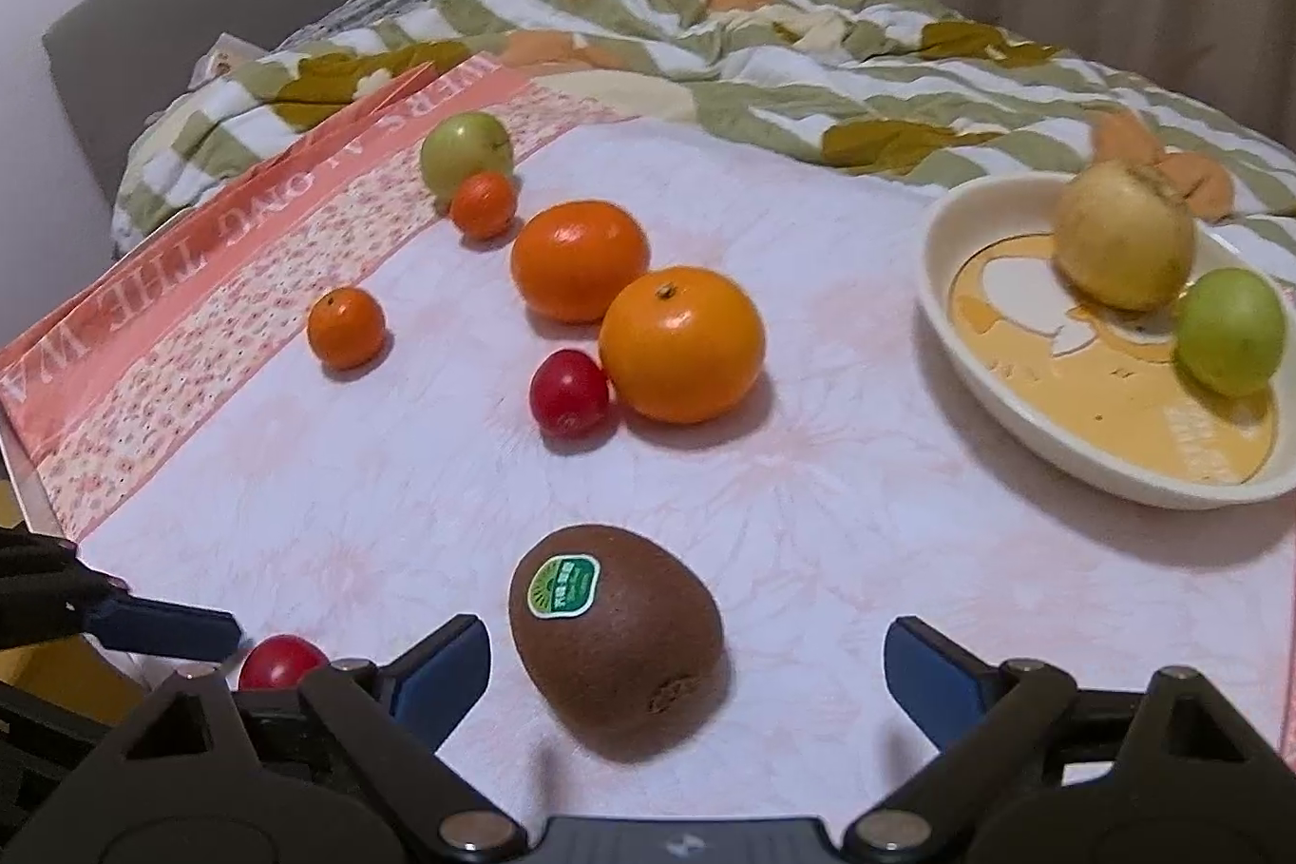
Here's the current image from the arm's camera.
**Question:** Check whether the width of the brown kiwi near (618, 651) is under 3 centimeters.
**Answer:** No

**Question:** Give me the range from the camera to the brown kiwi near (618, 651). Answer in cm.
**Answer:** 16.6 centimeters

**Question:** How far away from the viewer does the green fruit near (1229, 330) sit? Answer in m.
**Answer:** 0.213 meters

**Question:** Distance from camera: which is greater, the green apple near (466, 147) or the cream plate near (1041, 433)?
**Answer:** The green apple

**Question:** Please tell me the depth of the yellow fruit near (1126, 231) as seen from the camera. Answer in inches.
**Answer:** 9.6 inches

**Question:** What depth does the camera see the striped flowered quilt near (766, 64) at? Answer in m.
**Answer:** 0.864 meters

